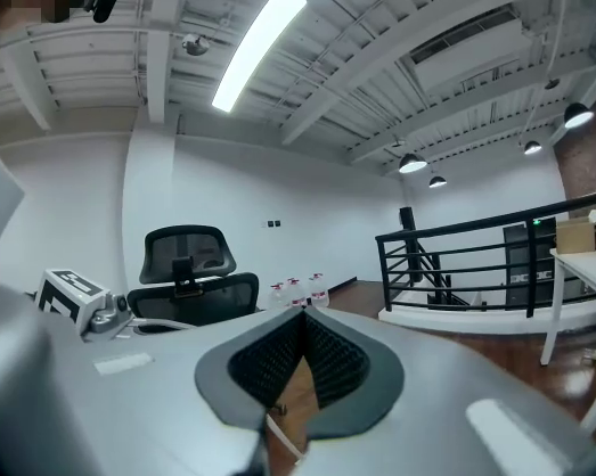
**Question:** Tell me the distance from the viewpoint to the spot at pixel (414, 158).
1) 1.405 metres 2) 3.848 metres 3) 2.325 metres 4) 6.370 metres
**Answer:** 3) 2.325 metres

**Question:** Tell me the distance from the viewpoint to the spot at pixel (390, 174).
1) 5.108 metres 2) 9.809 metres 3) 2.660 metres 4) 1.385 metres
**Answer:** 1) 5.108 metres

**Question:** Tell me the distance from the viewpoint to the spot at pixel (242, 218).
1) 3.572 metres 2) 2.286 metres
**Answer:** 2) 2.286 metres

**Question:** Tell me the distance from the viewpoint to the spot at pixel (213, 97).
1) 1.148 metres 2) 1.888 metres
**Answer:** 1) 1.148 metres

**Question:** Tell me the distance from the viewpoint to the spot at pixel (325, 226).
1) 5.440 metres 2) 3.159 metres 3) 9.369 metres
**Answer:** 2) 3.159 metres

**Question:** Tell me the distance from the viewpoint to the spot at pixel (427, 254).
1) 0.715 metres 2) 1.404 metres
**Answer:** 2) 1.404 metres

